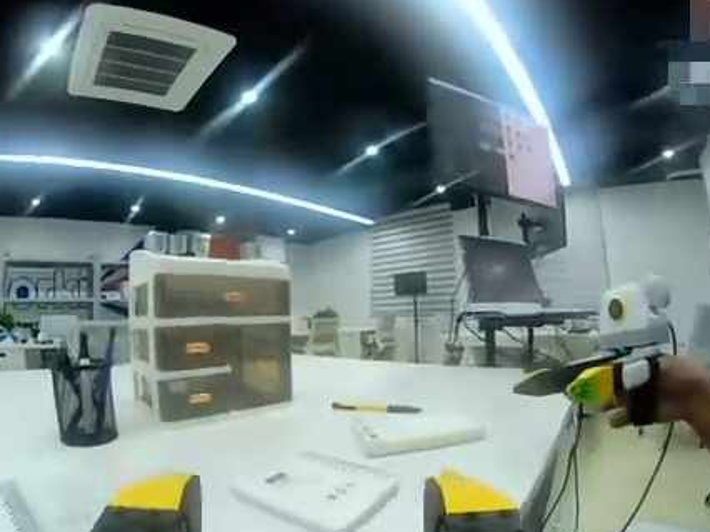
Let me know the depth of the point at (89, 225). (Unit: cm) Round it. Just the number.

424

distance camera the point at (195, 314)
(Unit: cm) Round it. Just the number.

43

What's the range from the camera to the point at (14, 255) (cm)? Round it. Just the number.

320

